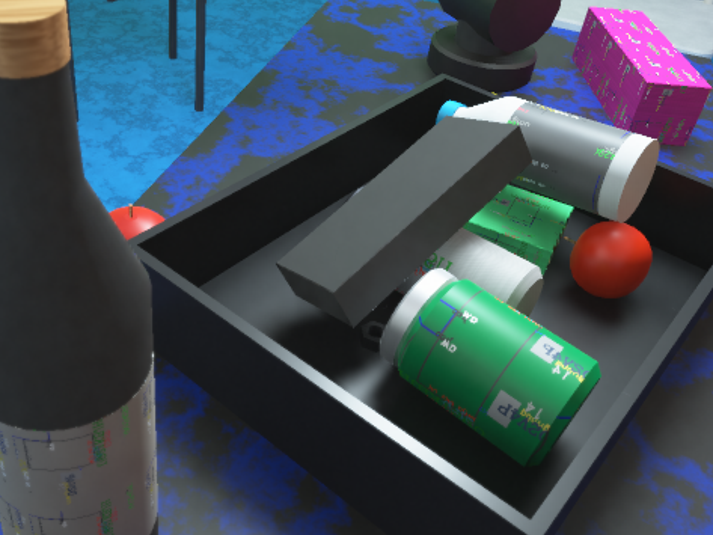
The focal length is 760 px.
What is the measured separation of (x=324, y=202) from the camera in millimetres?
669

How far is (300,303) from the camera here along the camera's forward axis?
1.884ft

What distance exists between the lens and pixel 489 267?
53.8cm

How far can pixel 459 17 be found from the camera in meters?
0.904

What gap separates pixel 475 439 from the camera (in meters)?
0.501

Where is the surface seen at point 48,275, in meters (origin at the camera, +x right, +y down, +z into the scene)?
(-0.104, 0.003, 0.250)

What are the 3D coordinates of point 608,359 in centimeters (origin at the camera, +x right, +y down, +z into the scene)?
(18.0, 6.6, 57.8)

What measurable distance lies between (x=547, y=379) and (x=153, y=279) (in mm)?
245

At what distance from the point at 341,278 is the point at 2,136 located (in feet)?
0.947

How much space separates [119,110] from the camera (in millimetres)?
2249

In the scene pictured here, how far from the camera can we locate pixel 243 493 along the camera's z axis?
17.53 inches

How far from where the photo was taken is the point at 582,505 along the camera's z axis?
0.479 m

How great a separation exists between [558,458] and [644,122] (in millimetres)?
472

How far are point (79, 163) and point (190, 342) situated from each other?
25.0 cm

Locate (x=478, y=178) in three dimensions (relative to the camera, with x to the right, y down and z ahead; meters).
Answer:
(0.082, -0.061, 0.533)

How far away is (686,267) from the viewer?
0.682 meters
